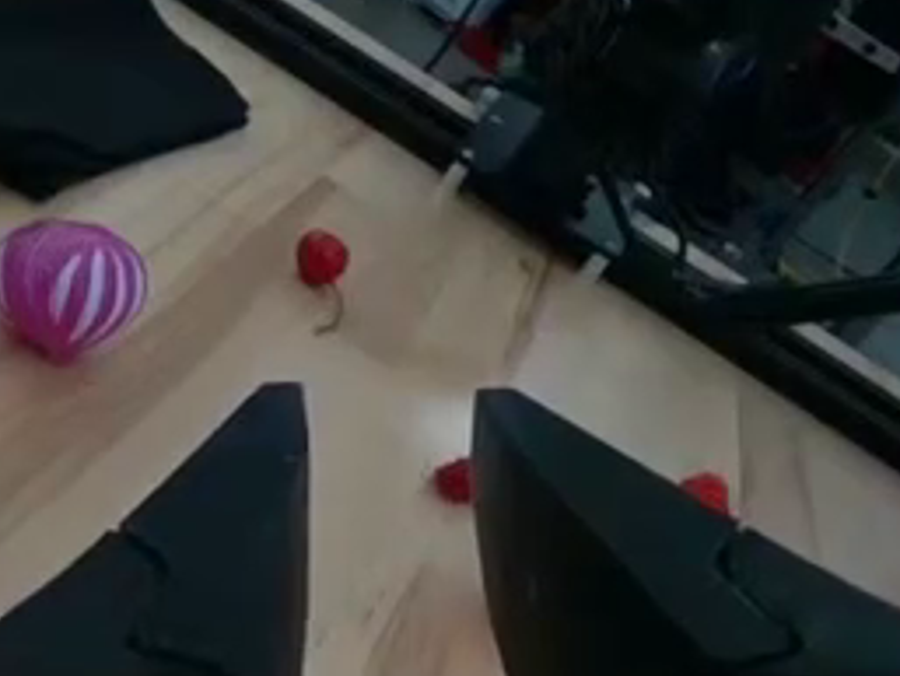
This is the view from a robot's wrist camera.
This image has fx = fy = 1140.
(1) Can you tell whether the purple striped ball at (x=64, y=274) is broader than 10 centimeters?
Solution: No
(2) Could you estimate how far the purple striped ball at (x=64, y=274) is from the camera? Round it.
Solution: Depth: 0.38 meters.
